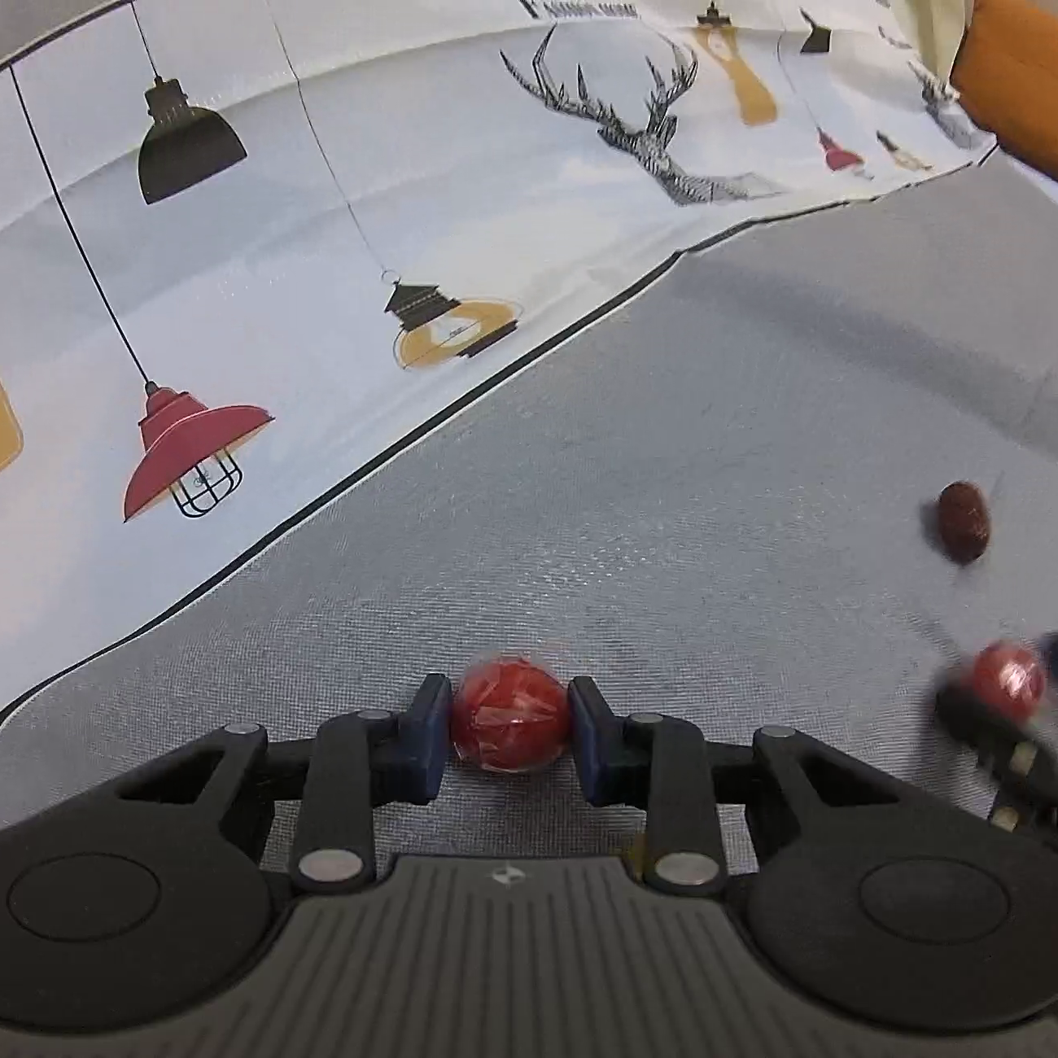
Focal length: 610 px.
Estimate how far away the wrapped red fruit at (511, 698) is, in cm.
14.7
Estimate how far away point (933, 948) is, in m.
0.039
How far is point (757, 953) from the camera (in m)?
0.046
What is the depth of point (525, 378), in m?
0.258
